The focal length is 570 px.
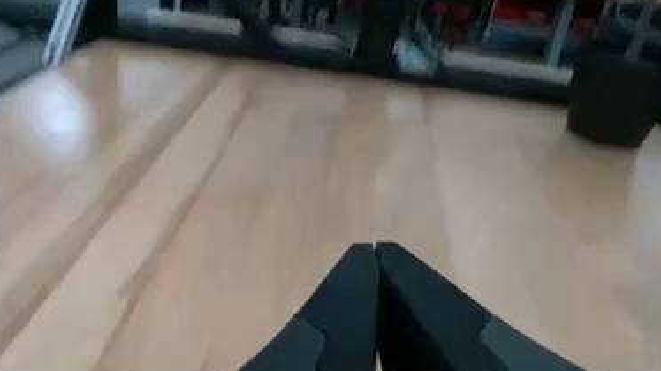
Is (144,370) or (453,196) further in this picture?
(453,196)

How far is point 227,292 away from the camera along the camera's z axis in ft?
1.080

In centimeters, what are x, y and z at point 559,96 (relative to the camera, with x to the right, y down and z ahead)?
(28.0, -11.0, 70.7)

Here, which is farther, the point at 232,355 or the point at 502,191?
the point at 502,191

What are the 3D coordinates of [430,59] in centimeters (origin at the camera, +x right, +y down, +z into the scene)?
(12.5, -15.9, 72.0)

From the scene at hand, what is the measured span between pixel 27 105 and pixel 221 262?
0.288 metres

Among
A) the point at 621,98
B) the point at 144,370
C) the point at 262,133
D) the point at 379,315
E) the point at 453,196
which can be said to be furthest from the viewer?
the point at 621,98

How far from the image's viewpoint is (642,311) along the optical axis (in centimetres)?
36.9

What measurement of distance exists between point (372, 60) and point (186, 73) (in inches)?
8.95

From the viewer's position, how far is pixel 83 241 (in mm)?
351

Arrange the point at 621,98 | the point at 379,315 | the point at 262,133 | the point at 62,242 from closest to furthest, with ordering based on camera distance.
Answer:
the point at 379,315 < the point at 62,242 < the point at 262,133 < the point at 621,98

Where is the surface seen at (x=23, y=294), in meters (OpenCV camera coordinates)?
(-0.165, 0.058, 0.304)

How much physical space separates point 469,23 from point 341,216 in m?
3.545

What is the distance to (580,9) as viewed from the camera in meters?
3.383

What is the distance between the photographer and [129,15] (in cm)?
73.7

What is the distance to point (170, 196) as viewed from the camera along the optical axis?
410mm

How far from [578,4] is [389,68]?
3.023 m

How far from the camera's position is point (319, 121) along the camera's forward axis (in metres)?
0.570

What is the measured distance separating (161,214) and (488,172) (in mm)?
290

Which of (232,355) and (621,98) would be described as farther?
(621,98)

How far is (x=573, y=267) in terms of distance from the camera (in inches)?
15.86

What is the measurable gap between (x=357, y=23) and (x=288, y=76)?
11.6 cm

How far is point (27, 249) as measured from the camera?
336 millimetres
